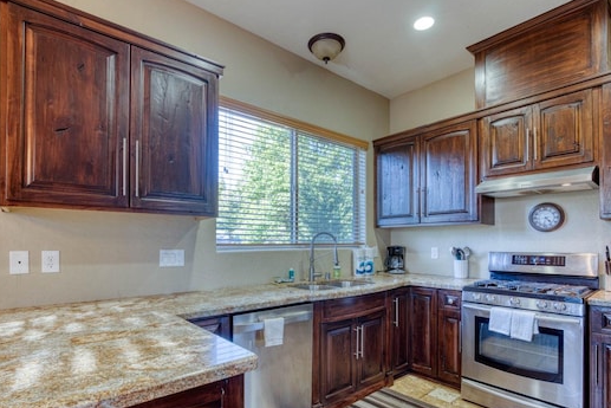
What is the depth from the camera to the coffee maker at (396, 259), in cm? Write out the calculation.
Opposite edges: (395, 245), (395, 273)
True span parallel to the image plane ≈ 32.9 cm
Span in the image = 273 - 245 = 28 px
Focal length ≈ 330 px
Depth = focal length * true span / span in the image = 330 * 32.9 / 28 = 387.8 cm
